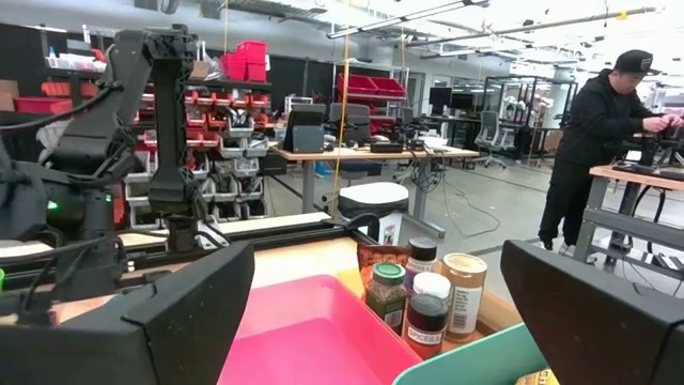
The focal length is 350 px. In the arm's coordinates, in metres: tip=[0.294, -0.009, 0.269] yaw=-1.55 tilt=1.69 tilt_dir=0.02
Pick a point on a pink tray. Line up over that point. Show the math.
Pink tray: pixel (314, 340)
Where the gripper would land: below the image
Error right in the image ~ -0.047 m
Error up in the image ~ 0.315 m
Image right, in the arm's axes = (cos(yaw), sin(yaw)) = (cos(-1.55), sin(-1.55)) = (0.021, -1.000)
Image up, in the arm's axes = (-sin(yaw), cos(yaw)) = (1.000, 0.021)
Move = error right * image right + error up * image up = -0.047 * (0.021, -1.000) + 0.315 * (1.000, 0.021) = (0.314, 0.054) m
New position = tip + move = (0.294, -0.009) + (0.314, 0.054) = (0.608, 0.045) m
Length of the move = sqrt(0.314**2 + 0.054**2) = 0.319 m
Lined up before moving (within 0.02 m)? 0.319 >= 0.02, so no
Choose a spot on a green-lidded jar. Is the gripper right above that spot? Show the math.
Green-lidded jar: pixel (386, 292)
Where the gripper would land: below the image
Error right in the image ~ 0.046 m
Error up in the image ~ 0.300 m
Image right, in the arm's axes = (cos(yaw), sin(yaw)) = (cos(-1.55), sin(-1.55)) = (0.021, -1.000)
Image up, in the arm's axes = (-sin(yaw), cos(yaw)) = (1.000, 0.021)
Move = error right * image right + error up * image up = 0.046 * (0.021, -1.000) + 0.300 * (1.000, 0.021) = (0.301, -0.040) m
New position = tip + move = (0.294, -0.009) + (0.301, -0.040) = (0.595, -0.049) m
Length of the move = sqrt(0.301**2 + (-0.040)**2) = 0.304 m
Lined up (within 0.02 m)? 0.304 >= 0.02, so no
